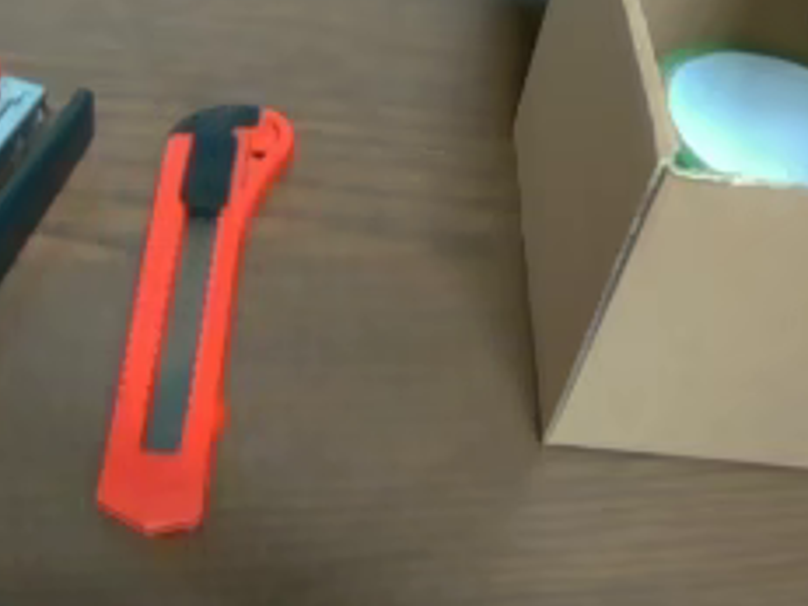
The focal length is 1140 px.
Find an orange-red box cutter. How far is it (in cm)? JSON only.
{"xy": [229, 152], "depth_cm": 33.8}
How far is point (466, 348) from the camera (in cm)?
31.4
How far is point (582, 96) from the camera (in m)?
0.300
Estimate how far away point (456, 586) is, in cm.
25.9
